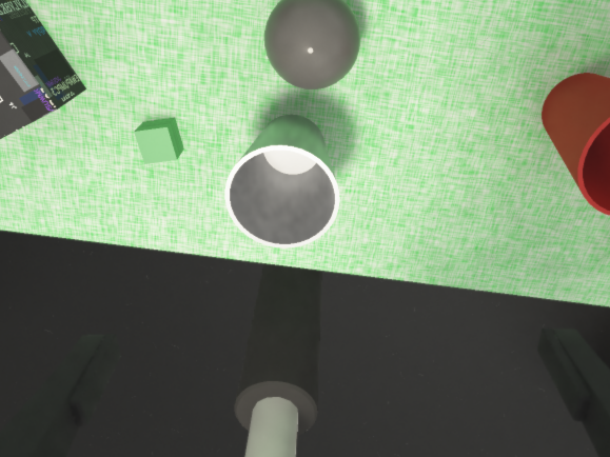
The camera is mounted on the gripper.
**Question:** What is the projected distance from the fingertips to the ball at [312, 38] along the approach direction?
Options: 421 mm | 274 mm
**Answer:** 274 mm

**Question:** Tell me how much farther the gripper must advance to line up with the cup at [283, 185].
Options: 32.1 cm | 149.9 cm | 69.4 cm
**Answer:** 32.1 cm

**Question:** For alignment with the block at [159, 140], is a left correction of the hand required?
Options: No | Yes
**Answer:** Yes

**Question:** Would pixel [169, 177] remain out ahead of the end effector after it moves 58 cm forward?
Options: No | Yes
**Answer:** No

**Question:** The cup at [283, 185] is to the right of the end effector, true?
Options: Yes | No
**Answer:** No

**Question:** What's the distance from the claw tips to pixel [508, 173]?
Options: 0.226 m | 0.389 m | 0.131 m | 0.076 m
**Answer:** 0.389 m

